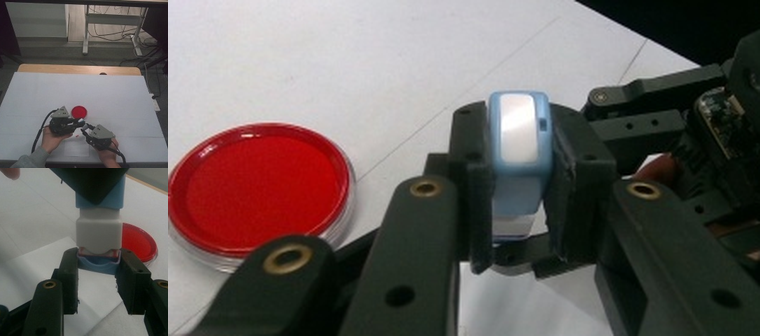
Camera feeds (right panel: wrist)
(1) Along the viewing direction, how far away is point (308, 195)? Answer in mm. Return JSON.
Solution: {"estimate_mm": 183}
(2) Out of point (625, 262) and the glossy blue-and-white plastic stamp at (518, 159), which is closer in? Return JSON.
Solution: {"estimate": "point (625, 262)"}
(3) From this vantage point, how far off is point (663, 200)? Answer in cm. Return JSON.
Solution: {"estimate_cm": 7.3}
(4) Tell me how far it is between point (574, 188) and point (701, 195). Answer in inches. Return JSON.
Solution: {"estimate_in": 3.0}
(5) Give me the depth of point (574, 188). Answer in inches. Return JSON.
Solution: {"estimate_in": 3.3}
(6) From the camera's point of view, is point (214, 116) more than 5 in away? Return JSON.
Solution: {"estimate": true}
